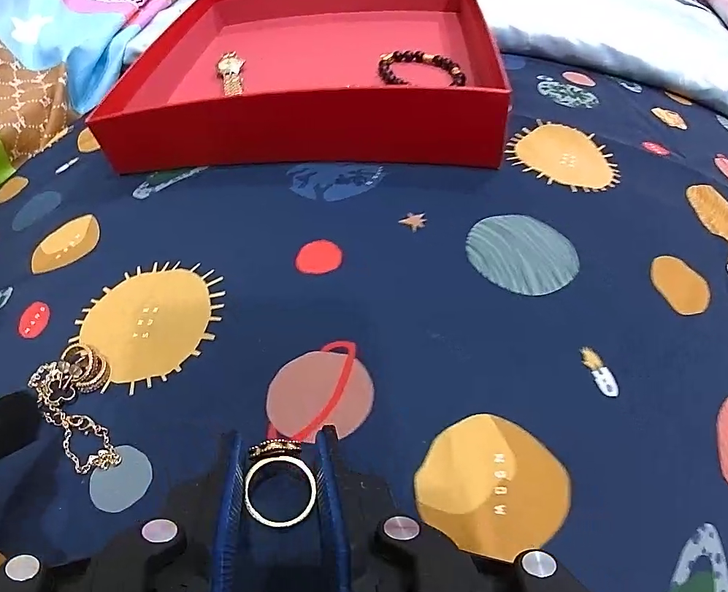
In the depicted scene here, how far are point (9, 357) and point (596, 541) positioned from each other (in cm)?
24.3

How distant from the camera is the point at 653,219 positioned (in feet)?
0.66

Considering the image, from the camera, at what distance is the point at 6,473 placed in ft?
0.40

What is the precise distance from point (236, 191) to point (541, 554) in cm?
21.2

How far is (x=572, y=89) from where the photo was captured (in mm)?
316

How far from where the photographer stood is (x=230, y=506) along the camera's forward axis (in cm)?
8.3

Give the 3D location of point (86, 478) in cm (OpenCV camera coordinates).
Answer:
(-9.3, 6.2, 12.3)

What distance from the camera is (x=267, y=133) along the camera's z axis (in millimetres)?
226

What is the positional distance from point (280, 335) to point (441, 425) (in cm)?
6.7

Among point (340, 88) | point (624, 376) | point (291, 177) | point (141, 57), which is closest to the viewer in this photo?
point (624, 376)

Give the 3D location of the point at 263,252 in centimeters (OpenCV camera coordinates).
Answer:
(-4.3, -1.9, 19.4)

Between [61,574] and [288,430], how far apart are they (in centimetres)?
8.6

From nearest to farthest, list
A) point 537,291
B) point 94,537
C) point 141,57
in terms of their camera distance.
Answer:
point 94,537 → point 537,291 → point 141,57

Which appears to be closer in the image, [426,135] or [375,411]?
[375,411]

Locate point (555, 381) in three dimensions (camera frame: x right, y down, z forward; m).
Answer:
(0.067, 0.027, 0.144)

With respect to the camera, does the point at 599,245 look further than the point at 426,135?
No

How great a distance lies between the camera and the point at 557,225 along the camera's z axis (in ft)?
0.65

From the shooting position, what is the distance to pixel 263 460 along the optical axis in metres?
0.13

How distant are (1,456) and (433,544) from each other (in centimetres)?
11.9

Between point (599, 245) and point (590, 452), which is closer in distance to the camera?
point (590, 452)

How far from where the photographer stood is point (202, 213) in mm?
217

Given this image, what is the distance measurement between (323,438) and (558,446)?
75mm

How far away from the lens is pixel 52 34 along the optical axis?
1.242 feet
